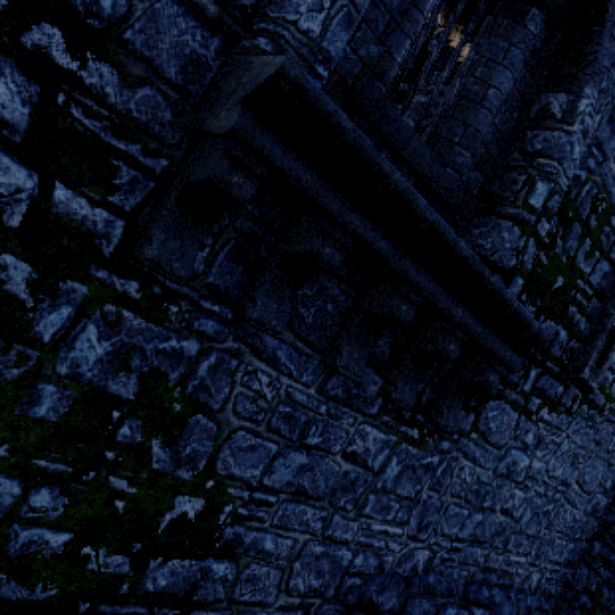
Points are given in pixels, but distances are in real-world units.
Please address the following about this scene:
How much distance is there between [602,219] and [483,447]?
310cm

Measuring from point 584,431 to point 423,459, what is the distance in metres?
3.82

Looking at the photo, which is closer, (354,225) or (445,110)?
(354,225)

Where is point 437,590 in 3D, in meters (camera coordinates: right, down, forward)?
(1.54, 3.33, 7.32)

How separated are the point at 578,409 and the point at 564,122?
13.9 feet

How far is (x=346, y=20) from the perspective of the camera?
4.13 m

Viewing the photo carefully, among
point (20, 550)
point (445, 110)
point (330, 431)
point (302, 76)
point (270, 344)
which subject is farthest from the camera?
point (445, 110)

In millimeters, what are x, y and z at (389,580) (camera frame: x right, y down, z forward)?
(899, 2935, 6716)

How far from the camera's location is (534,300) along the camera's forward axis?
7.09 metres

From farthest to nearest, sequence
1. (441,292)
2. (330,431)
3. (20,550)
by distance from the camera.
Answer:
(330,431) → (441,292) → (20,550)

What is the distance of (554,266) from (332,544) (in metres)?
3.93

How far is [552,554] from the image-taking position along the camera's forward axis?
31.8 ft

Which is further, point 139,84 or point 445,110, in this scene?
point 445,110

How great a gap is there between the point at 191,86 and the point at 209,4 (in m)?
0.46

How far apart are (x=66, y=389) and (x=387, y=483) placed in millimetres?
3540

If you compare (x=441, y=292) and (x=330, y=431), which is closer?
(x=441, y=292)

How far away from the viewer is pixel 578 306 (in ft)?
25.7

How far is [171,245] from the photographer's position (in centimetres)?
374

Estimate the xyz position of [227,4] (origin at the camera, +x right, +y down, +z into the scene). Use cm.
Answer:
(-46, -177, 380)

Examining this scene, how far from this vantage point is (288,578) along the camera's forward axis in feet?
18.7

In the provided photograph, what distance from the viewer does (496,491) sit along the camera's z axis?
7846 mm

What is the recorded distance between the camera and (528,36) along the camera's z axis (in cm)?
623

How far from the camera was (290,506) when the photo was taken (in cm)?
543
